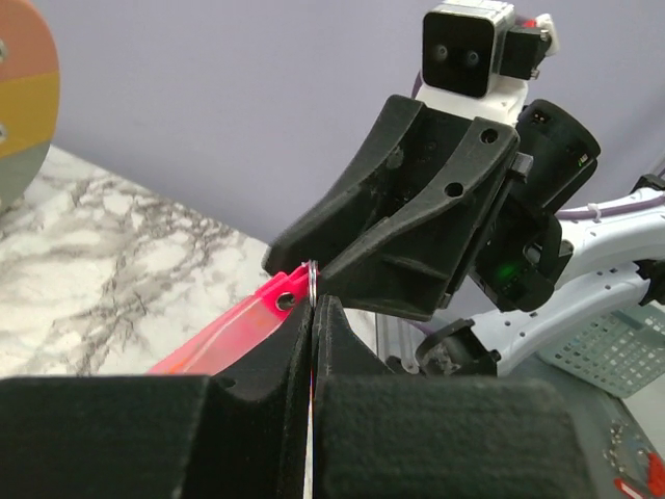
Q: Range to the spot at (298, 162), in cm?
A: 67.1 cm
Q: Range to the pink key near (244, 324), in cm?
A: 14.9 cm
Q: Range to the spot at (611, 230), in cm?
A: 36.1 cm
Q: Range to the spot at (356, 95), in cm?
A: 61.6 cm
Q: Range to the spot at (141, 201), in cm?
A: 62.6 cm
